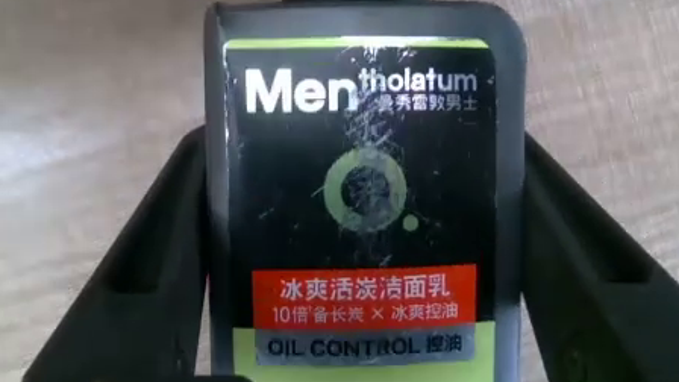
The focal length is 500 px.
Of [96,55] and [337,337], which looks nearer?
[337,337]

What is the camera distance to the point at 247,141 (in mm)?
92

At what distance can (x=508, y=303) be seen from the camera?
10.1cm

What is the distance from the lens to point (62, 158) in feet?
0.45

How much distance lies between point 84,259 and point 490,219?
0.11 meters

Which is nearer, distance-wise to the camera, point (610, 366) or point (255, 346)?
point (610, 366)

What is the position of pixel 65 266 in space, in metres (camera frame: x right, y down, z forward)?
(-0.078, 0.021, 0.137)

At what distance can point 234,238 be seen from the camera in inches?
3.70

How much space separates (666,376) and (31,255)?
0.483ft

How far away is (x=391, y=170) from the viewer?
0.310ft

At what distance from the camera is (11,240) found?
0.443 feet

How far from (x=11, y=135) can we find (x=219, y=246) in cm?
8.5

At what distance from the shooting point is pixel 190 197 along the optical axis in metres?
0.10

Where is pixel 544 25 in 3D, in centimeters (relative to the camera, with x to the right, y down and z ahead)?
(6.1, -5.0, 14.7)

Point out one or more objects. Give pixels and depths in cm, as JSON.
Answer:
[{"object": "black bottle", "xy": [355, 90], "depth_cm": 9.2}]

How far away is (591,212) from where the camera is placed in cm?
9.5

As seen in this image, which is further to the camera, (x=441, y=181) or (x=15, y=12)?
(x=15, y=12)

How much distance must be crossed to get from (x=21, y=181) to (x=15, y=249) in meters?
0.02
